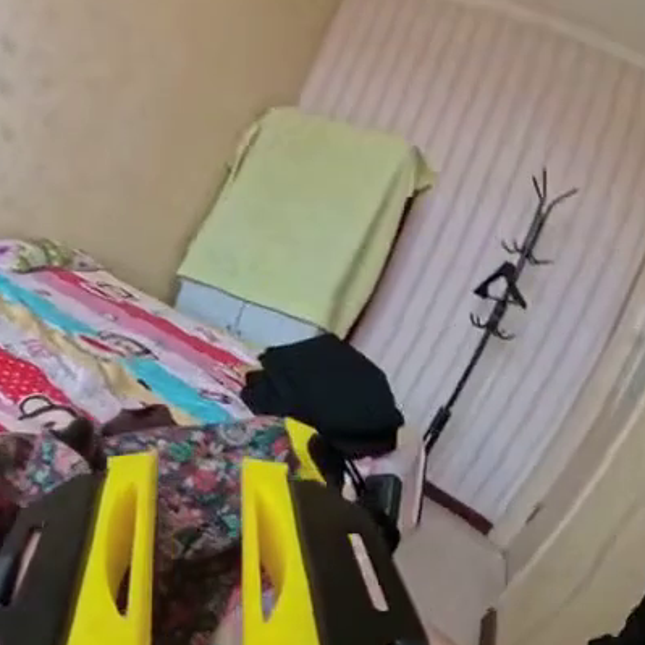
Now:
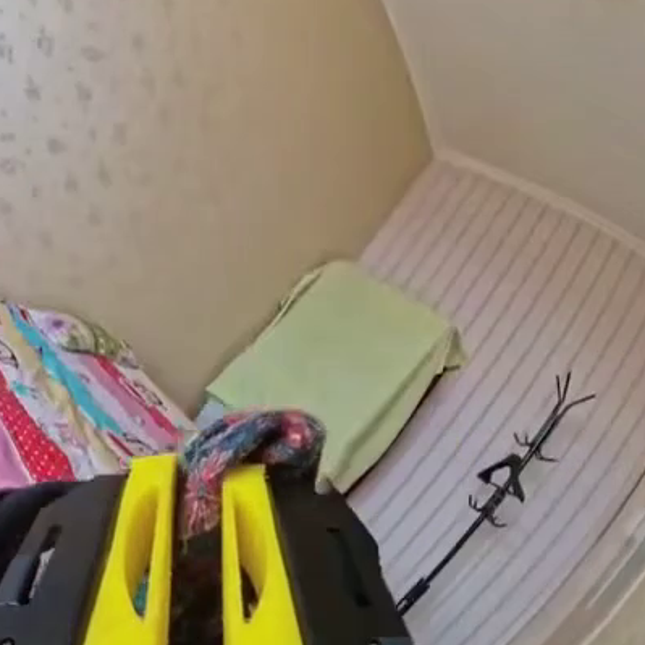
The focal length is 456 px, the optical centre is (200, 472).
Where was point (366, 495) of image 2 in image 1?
[366, 335]
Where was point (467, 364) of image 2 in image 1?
[438, 182]
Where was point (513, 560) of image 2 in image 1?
[529, 371]
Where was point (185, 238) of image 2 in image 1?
[108, 126]
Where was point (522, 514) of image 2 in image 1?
[528, 323]
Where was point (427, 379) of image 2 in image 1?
[400, 204]
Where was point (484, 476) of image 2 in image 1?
[480, 291]
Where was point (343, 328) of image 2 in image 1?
[300, 174]
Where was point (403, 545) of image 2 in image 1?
[414, 378]
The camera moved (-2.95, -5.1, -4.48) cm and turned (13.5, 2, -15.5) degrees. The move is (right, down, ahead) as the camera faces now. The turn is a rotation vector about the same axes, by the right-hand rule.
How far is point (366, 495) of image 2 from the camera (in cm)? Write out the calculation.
In image 1: (366, 335)
Lens distortion: too large to triangulate
Depth by eye: about 284.2 cm
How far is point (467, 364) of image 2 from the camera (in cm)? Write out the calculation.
In image 1: (438, 182)
Lens distortion: too large to triangulate
Depth by eye: about 255.0 cm
